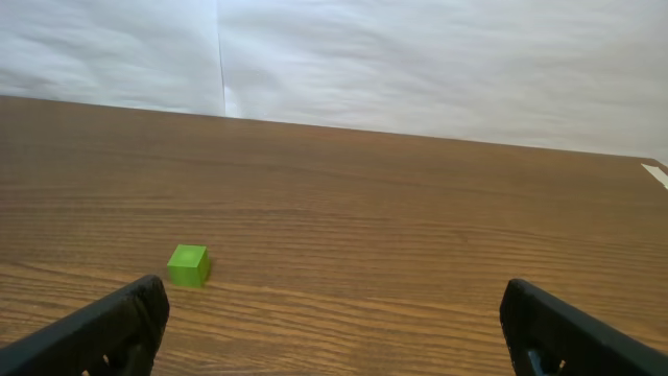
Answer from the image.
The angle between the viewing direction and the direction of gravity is 58°.
